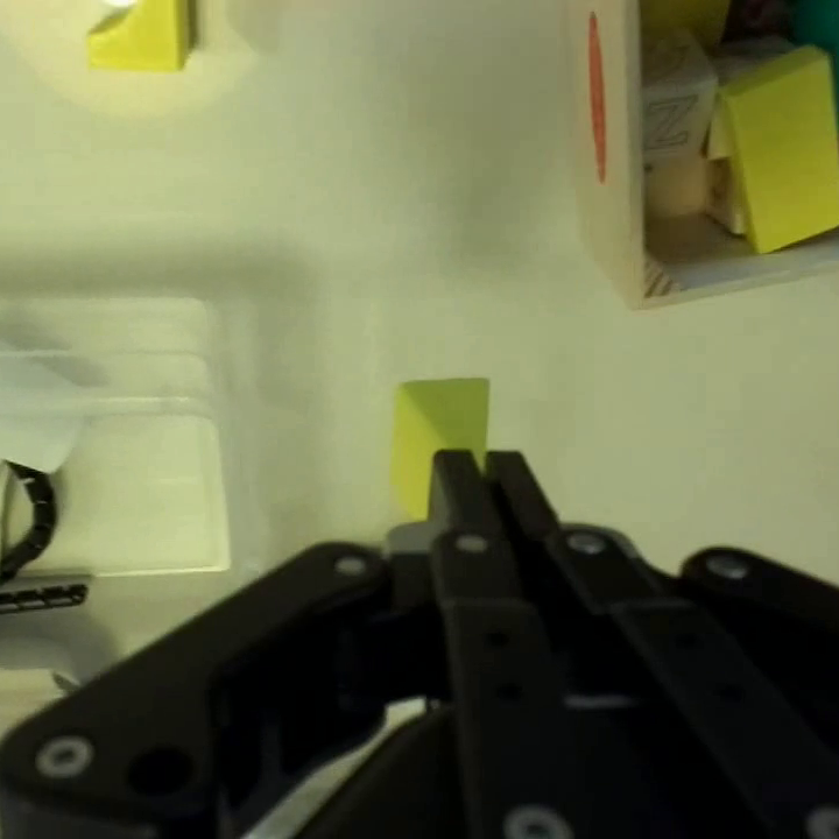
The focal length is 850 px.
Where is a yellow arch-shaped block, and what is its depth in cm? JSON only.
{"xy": [164, 42], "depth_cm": 26.8}
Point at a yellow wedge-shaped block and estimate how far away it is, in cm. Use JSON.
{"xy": [431, 424], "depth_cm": 19.5}
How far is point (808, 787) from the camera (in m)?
0.073
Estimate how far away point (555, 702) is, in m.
0.087
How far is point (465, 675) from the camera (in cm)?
9.1
